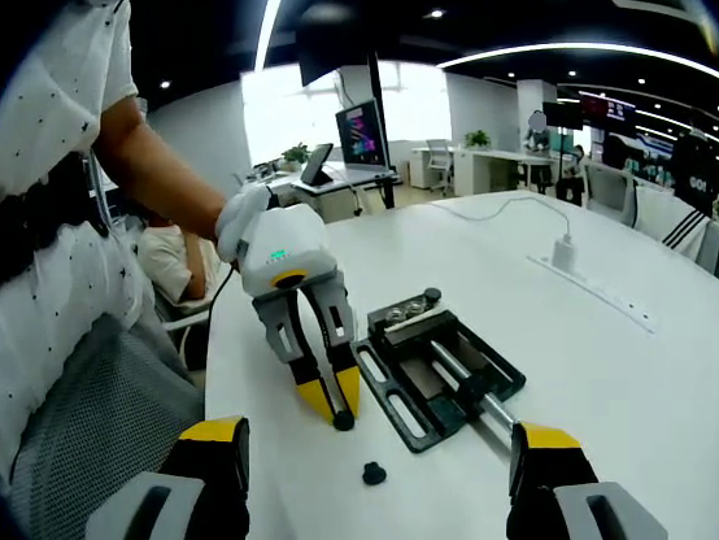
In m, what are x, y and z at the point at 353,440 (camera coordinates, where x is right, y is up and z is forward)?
(-0.006, -0.145, 0.203)

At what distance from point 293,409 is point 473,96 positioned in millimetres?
5638

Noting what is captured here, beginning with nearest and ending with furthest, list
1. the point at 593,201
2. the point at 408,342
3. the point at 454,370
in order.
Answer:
the point at 454,370 < the point at 408,342 < the point at 593,201

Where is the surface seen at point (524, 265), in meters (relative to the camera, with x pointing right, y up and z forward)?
(0.294, 0.013, 0.430)

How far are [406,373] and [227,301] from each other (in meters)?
0.351

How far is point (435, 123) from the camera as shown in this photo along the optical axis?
13.790ft

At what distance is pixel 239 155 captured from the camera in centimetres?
365.8

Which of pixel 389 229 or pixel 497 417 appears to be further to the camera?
pixel 389 229

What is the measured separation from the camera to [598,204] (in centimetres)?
128.2

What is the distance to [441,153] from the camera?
3.549m

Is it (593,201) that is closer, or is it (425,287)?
(425,287)

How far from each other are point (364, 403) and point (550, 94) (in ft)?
18.344

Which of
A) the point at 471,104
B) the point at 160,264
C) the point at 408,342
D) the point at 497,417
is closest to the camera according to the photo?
the point at 497,417

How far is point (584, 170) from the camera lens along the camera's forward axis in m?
1.312

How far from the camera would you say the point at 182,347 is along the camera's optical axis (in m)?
0.877

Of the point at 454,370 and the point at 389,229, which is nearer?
the point at 454,370

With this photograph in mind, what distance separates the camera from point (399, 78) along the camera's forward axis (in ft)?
12.240

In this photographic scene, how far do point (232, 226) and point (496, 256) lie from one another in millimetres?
449

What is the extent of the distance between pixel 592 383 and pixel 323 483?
11.07 inches

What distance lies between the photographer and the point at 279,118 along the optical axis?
367.3 centimetres

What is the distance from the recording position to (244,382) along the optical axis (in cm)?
27.7

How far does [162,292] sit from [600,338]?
1.122 metres

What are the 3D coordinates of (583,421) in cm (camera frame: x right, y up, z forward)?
(20.7, -13.5, 16.2)
